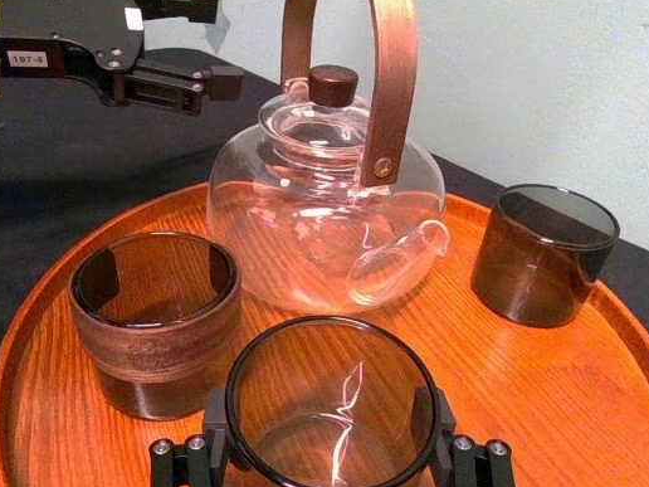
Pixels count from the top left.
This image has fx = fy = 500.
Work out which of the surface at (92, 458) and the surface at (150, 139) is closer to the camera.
surface at (92, 458)

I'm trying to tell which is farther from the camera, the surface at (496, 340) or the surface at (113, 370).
surface at (496, 340)

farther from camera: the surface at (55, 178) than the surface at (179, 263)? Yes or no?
Yes.

